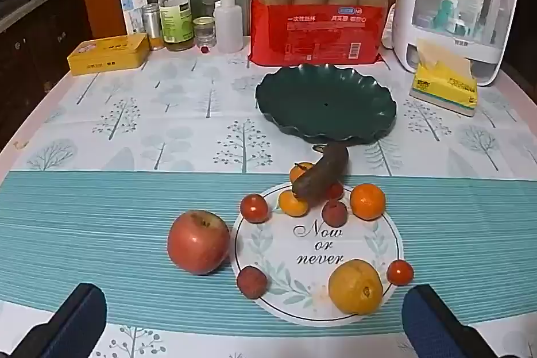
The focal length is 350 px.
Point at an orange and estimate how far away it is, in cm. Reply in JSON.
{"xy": [368, 200], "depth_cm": 40.4}
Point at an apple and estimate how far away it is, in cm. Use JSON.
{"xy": [199, 237], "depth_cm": 34.8}
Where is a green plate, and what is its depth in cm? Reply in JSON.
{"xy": [314, 102], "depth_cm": 60.2}
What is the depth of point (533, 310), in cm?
30.9
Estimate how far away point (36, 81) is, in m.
1.563
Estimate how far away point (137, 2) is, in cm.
75.9
